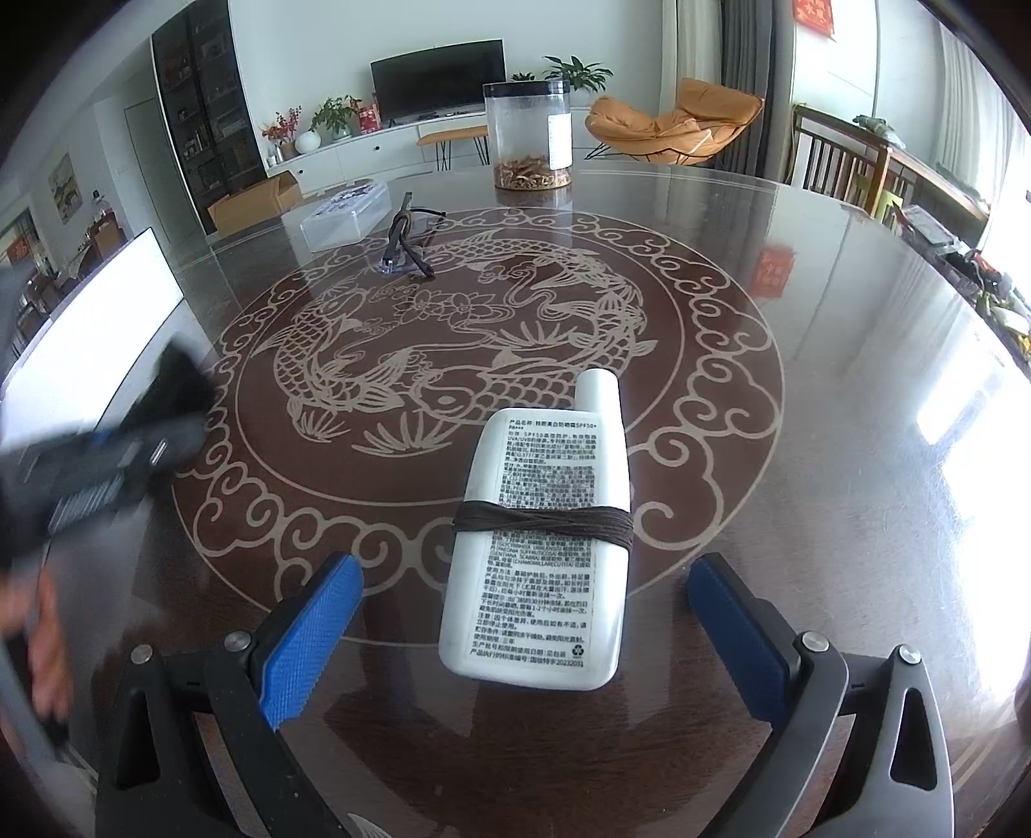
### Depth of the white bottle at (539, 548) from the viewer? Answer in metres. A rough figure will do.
0.10 metres, roughly.

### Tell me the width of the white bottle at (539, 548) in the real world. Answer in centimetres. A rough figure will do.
Roughly 5 centimetres.

